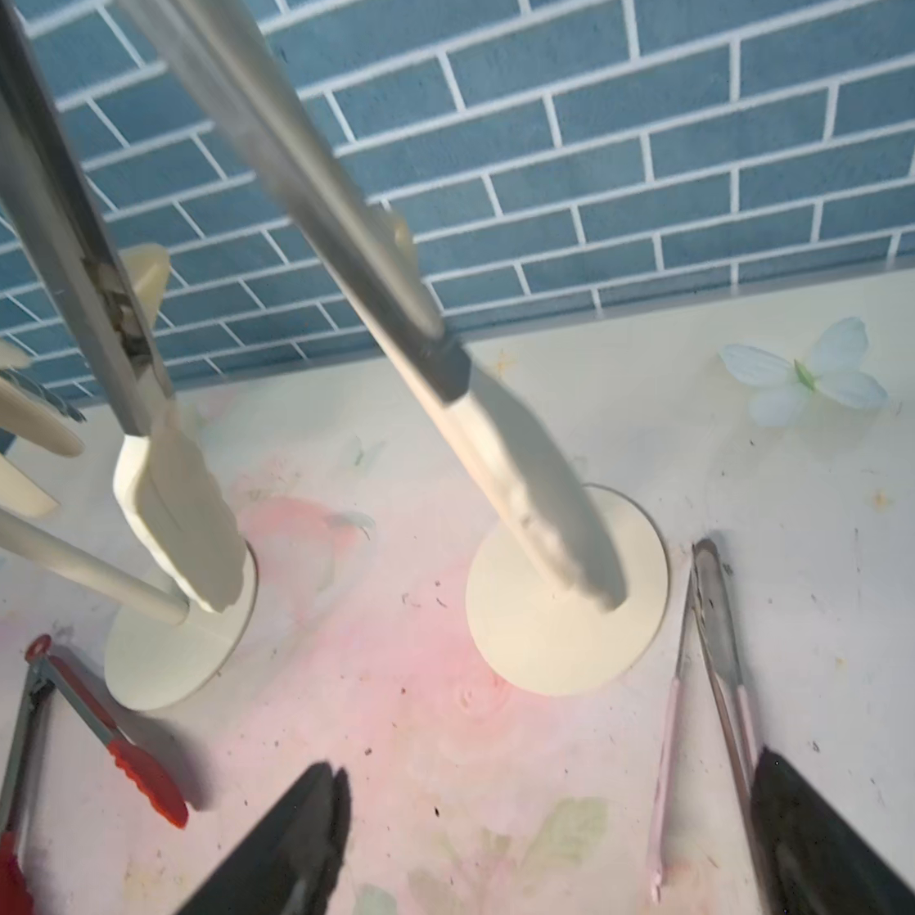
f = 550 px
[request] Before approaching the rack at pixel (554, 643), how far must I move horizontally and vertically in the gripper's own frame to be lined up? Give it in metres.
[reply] right 0.013 metres and down 0.173 metres
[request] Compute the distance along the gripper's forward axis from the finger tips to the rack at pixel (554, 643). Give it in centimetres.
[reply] 21.4 centimetres
